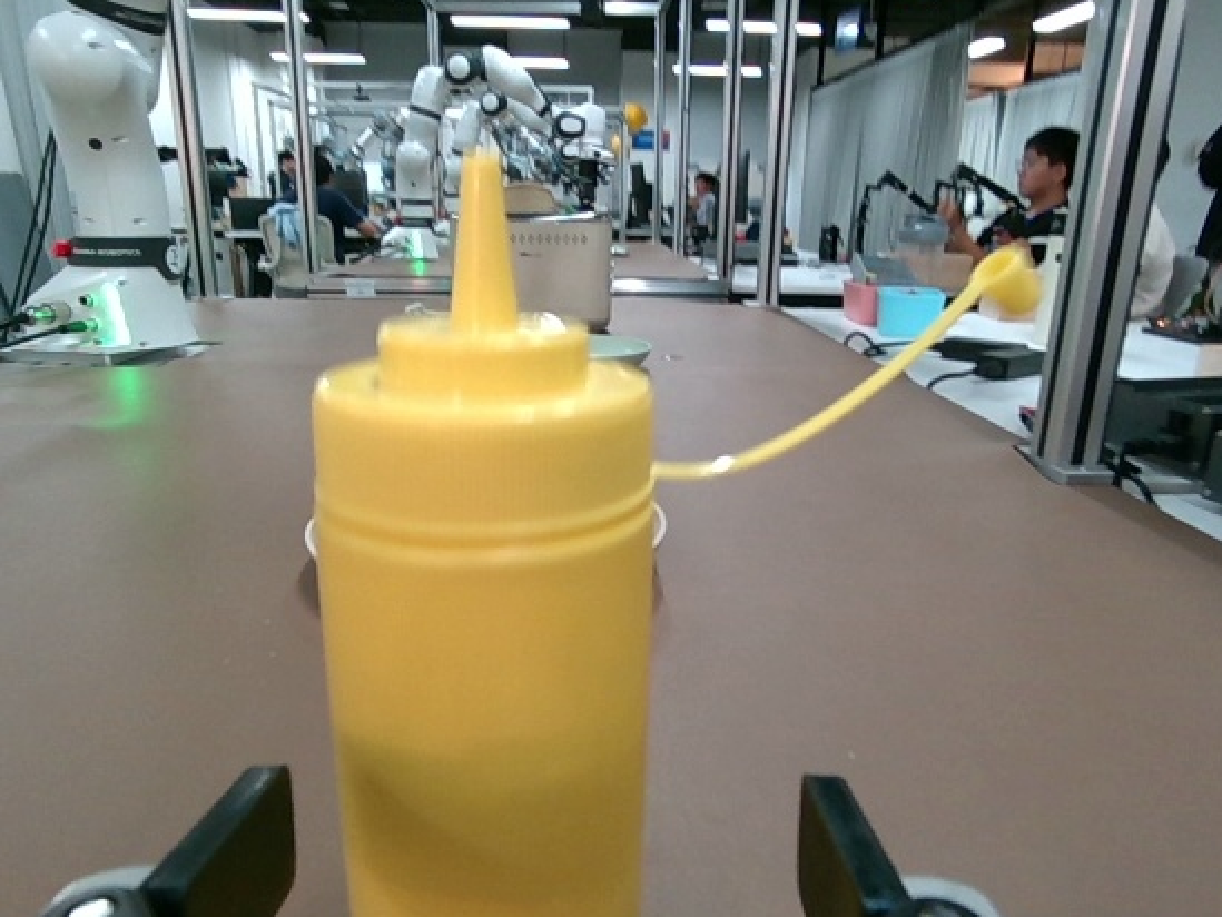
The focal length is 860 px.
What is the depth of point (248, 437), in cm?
73.4
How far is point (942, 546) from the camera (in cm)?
52.4
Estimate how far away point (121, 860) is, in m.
0.260
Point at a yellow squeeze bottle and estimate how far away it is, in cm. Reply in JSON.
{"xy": [484, 452], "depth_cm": 11.5}
